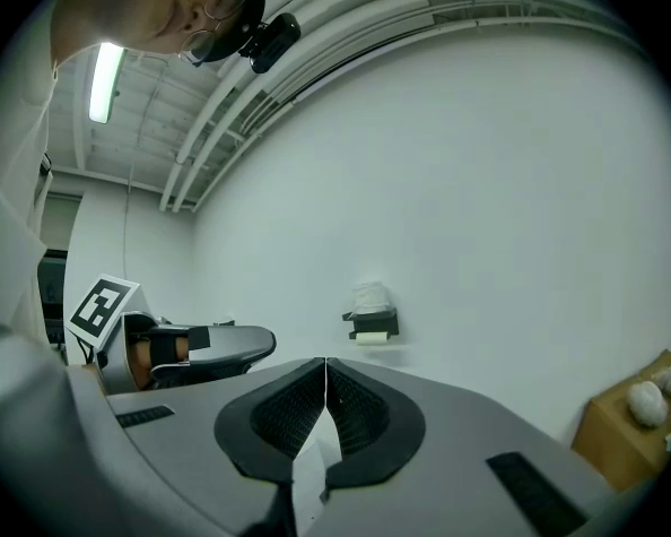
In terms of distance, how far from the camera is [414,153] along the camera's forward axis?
55.4cm

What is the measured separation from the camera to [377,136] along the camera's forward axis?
0.64 metres

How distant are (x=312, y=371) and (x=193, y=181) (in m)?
2.48

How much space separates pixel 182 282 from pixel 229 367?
2340 mm

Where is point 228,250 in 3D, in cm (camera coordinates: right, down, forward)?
(-83.8, -14.5, 120.8)

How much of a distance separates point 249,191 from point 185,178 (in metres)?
0.93

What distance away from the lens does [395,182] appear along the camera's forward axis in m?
0.59

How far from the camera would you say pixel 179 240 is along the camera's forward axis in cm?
169.6

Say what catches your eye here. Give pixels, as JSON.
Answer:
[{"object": "holder", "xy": [373, 319]}]

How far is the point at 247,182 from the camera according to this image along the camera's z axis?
1.16m

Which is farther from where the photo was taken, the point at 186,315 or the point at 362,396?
the point at 186,315

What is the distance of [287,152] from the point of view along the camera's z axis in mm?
947

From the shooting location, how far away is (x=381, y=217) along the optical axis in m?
0.61

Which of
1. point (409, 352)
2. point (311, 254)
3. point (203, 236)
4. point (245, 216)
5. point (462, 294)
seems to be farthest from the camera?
point (203, 236)

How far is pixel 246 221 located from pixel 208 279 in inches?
31.72

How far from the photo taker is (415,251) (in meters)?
0.54

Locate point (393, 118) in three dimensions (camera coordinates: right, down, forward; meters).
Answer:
(0.263, -0.671, 0.602)

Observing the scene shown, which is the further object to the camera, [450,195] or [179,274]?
[179,274]
